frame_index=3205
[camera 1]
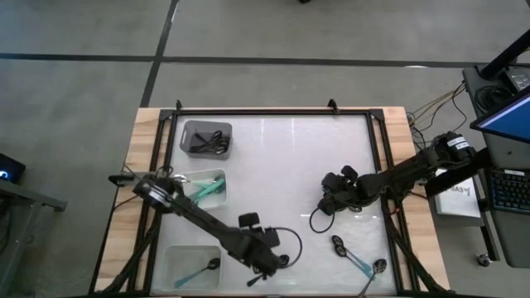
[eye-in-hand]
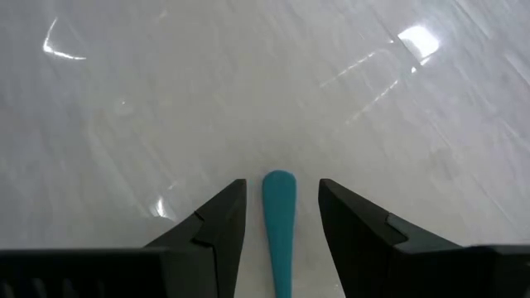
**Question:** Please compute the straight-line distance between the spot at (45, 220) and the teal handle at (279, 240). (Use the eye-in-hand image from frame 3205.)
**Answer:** The distance is about 4.3 inches.

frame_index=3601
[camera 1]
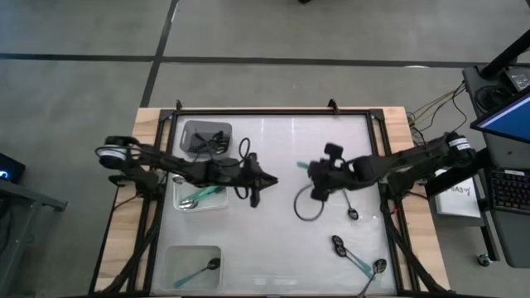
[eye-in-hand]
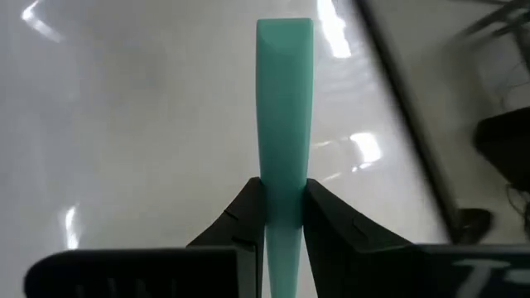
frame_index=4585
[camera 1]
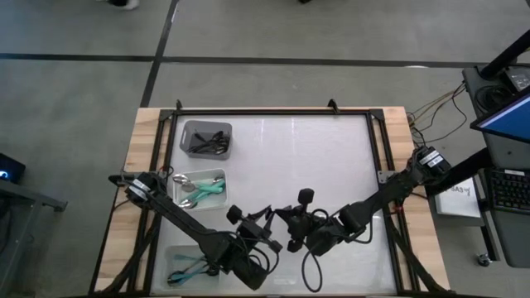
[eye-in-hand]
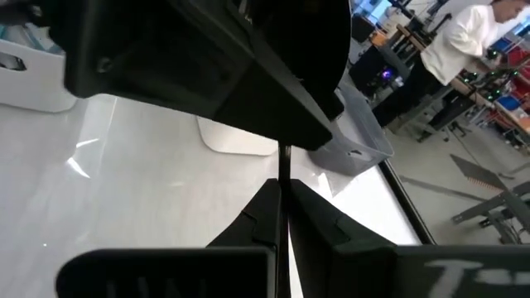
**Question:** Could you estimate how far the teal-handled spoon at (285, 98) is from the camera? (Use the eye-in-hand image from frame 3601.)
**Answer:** Approximately 3.3 inches.

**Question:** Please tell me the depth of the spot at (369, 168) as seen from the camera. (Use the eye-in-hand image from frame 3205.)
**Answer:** Close to 5.9 inches.

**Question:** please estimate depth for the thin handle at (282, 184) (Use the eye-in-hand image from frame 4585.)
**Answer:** Roughly 3.9 inches.

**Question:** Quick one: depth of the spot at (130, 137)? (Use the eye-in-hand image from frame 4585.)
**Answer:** Roughly 12.4 inches.

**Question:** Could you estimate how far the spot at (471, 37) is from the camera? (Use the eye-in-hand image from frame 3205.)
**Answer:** Its depth is about 7.1 inches.

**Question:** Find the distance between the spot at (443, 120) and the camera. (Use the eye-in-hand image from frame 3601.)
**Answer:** I'd say 77.1 inches.

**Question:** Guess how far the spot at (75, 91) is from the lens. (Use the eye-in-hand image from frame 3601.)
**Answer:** Maybe 8.9 inches.

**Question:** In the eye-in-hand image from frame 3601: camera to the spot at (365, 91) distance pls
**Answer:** 14.8 inches, roughly.

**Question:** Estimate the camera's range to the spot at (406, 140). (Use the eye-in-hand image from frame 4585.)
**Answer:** The depth is 132.7 inches.

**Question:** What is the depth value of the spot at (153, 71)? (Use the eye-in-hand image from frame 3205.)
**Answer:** Somewhere near 5.7 inches.

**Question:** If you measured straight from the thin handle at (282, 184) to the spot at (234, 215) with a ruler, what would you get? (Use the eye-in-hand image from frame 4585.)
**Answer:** Approximately 9.4 inches.

